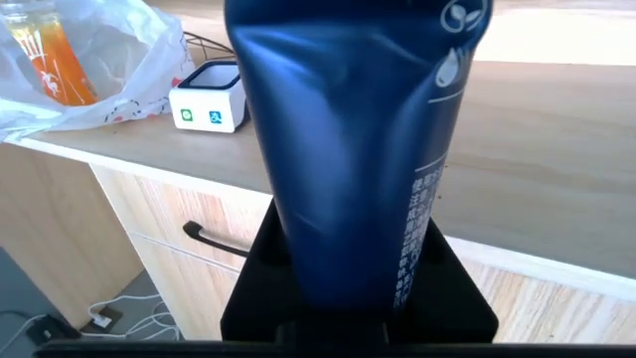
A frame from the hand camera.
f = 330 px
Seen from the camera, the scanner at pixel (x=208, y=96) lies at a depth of 42.1 centimeters.
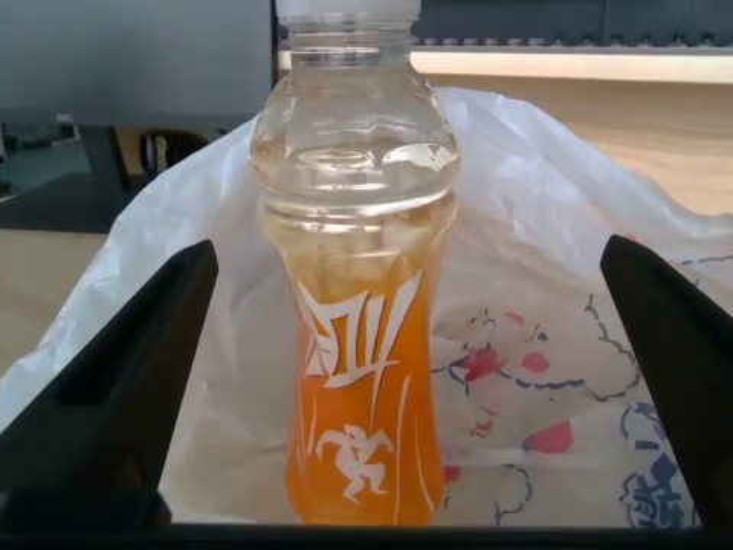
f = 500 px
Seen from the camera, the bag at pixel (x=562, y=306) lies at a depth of 32.3 centimeters.
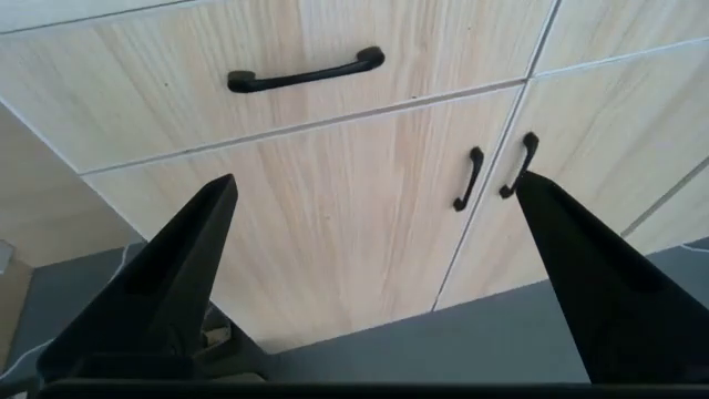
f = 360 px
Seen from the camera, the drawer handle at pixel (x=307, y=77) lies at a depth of 30.9 centimeters.
